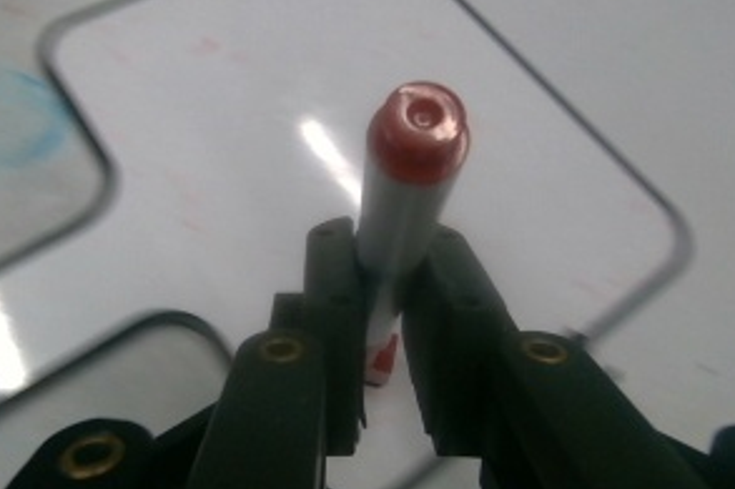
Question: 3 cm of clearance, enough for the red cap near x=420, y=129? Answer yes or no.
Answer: Yes

